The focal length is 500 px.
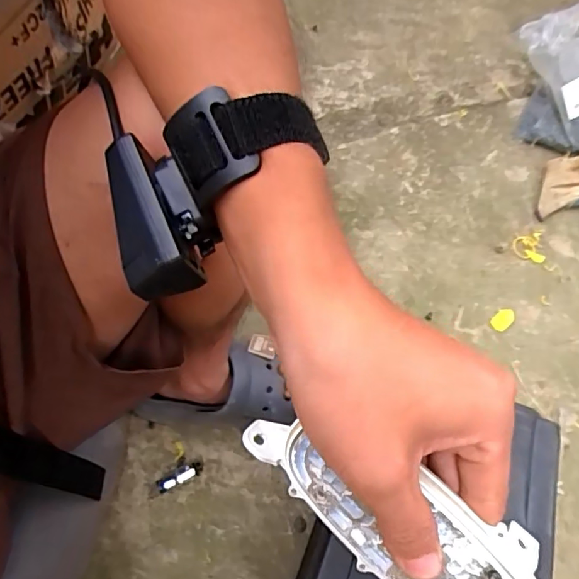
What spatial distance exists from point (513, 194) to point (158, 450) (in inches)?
24.60

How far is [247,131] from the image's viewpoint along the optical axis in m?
0.18

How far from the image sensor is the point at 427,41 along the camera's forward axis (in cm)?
86.9

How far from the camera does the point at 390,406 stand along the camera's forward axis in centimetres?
16.7

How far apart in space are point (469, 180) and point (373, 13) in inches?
13.74

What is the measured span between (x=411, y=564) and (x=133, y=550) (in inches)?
18.93

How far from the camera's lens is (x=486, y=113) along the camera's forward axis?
32.25 inches

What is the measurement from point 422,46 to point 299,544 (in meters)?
0.79

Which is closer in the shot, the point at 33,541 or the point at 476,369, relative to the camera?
the point at 476,369

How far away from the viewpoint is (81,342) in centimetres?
36.4

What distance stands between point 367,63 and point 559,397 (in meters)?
0.59

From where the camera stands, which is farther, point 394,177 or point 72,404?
point 394,177

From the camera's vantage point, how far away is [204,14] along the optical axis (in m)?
0.20

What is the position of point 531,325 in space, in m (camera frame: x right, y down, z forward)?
(0.334, 0.050, 0.687)

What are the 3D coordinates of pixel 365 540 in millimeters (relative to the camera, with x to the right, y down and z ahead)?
(33, 109, 210)

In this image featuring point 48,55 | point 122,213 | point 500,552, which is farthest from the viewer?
point 48,55

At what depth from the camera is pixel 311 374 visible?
16.9 centimetres

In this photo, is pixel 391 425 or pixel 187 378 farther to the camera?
pixel 187 378

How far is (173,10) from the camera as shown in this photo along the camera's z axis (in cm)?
20.3

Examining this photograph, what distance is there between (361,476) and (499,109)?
0.81m

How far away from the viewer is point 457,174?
0.78 metres

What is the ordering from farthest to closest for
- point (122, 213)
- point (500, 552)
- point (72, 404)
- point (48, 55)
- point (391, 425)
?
point (48, 55), point (72, 404), point (122, 213), point (500, 552), point (391, 425)

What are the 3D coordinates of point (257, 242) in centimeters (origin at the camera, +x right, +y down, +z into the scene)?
(-1.1, -1.6, 17.9)
